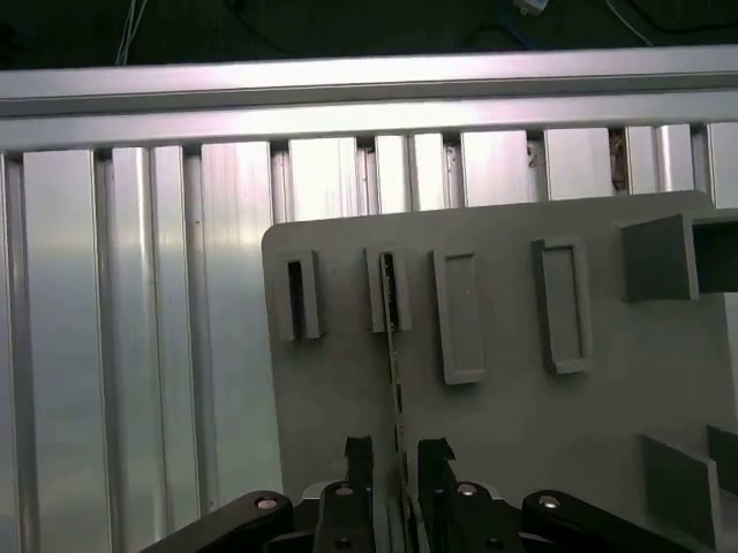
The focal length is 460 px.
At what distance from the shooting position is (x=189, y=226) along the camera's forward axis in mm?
209

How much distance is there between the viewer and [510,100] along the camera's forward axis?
21.4 cm

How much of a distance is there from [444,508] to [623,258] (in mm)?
149

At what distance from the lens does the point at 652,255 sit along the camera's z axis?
0.186 meters

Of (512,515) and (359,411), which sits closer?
(512,515)

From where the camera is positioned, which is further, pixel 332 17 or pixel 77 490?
pixel 332 17

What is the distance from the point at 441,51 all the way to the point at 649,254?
102.2 cm

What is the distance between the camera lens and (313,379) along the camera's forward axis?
7.85 inches

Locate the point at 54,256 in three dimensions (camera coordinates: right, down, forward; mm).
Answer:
(-142, -12, 205)

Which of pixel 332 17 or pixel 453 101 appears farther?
pixel 332 17

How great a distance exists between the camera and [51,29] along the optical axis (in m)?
1.043

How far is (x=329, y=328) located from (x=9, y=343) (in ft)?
0.472

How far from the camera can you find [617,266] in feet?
0.671

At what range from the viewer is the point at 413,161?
213 mm

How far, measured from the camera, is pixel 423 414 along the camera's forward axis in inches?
7.87

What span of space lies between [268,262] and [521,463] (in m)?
0.144

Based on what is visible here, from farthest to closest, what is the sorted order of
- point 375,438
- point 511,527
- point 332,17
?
point 332,17, point 375,438, point 511,527

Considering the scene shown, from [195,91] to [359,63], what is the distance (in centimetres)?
7.6

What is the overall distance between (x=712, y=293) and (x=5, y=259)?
0.322m

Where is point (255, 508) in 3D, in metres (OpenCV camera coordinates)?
(-0.025, 0.051, 0.102)

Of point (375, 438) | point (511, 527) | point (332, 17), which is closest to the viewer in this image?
point (511, 527)

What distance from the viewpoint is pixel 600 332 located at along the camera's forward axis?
0.669ft

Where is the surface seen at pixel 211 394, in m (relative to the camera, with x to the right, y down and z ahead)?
(-0.071, 0.051, 0.207)
